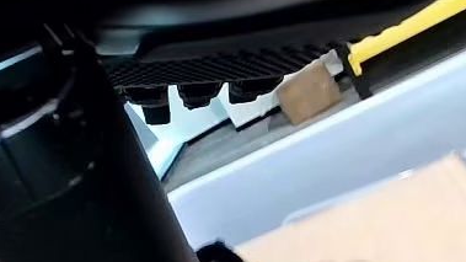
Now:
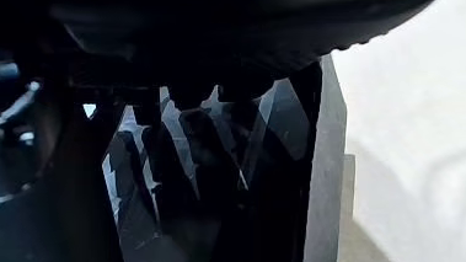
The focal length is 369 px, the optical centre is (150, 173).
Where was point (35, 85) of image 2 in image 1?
on the gripper
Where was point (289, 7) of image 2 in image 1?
on the gripper
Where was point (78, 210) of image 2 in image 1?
on the gripper
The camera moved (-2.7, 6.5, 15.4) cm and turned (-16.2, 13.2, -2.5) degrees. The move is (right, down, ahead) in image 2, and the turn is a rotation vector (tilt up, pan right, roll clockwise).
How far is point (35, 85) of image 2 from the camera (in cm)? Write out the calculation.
Match in image 1: it moves with the camera, so can't triangulate
Estimated depth ~ 5.7 cm
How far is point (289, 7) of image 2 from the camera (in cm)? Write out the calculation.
Match in image 1: it moves with the camera, so can't triangulate
Estimated depth ~ 5.5 cm
